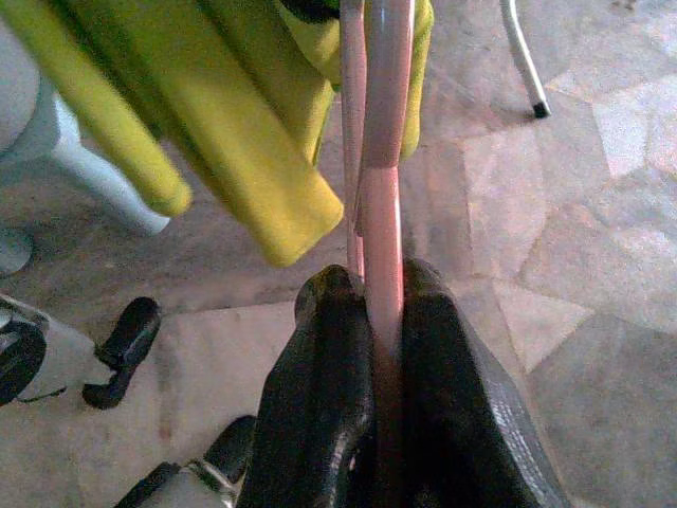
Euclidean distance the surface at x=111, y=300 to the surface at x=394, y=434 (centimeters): 78.8
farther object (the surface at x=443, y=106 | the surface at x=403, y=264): surface at x=443, y=106
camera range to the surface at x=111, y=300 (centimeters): 74.1
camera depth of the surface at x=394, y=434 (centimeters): 6.7
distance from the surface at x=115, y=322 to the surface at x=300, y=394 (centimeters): 77.6
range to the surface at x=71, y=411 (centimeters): 69.0
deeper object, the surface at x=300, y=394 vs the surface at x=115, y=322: surface at x=115, y=322
